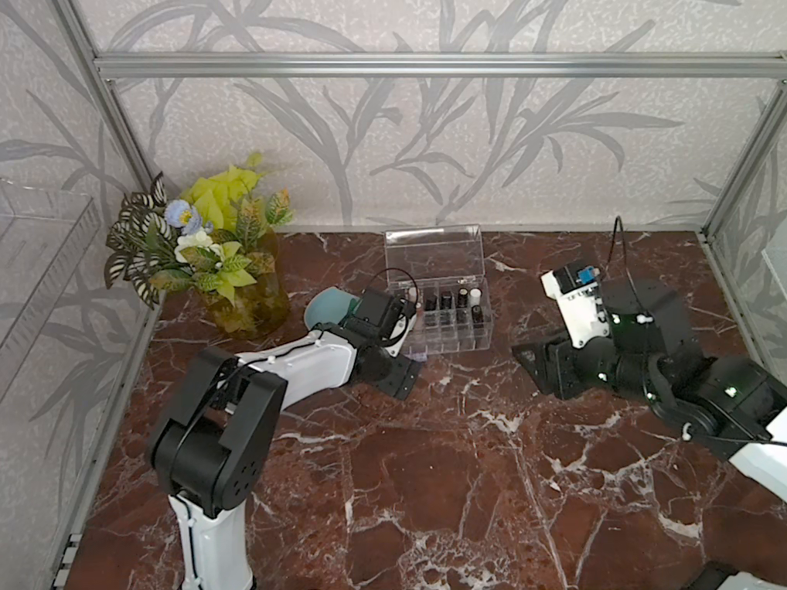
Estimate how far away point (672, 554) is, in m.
0.824
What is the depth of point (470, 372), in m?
1.012
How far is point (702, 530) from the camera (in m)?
0.839
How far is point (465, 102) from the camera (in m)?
1.050
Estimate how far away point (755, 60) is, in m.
0.962
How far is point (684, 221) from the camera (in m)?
1.273
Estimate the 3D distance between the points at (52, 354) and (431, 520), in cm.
64.2
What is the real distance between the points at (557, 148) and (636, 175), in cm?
19.2
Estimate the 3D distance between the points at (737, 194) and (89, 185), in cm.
124.1
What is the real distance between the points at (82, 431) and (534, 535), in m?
0.758
